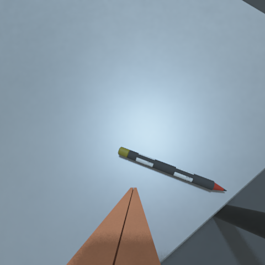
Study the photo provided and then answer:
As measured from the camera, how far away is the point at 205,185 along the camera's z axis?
6.56 inches

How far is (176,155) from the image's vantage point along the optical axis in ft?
0.640

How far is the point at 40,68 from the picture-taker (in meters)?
0.284

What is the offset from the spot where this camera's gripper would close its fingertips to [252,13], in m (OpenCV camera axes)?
(0.268, -0.323, 0.156)

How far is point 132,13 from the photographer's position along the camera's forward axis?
32.4 cm

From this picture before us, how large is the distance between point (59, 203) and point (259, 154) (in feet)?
0.911

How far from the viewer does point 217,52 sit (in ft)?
0.845

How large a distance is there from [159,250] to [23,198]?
0.595 feet

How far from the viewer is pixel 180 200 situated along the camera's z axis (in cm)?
17.4

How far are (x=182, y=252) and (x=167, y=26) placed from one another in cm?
110.9

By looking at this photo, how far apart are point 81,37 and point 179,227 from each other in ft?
1.247

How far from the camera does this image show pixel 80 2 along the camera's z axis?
357 millimetres

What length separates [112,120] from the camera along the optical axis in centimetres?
22.7

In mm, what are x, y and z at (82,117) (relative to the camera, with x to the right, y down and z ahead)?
(-79, -25, 235)

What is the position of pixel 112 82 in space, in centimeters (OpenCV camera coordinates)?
(-3.3, -8.8, 25.4)

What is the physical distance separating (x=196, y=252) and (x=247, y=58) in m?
1.044

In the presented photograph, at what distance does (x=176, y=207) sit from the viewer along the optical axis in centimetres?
17.2

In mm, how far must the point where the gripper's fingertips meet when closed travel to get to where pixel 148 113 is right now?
129

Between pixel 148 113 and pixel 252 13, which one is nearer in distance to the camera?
pixel 148 113

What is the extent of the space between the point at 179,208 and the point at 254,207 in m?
1.087

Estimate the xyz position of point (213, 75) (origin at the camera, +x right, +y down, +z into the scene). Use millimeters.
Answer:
(147, -103, 239)
